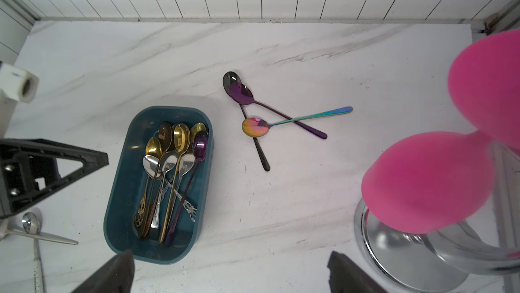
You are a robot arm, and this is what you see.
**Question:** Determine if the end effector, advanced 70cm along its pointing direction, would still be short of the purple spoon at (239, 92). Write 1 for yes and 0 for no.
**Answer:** 0

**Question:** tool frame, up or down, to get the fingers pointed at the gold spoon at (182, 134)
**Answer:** Move down.

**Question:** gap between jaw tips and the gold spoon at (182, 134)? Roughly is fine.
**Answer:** The gap is 33cm.

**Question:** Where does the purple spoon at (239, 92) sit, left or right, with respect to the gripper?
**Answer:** Confirmed: right.

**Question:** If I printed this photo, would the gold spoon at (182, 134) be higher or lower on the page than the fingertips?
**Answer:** The gold spoon at (182, 134) is higher in the photo.

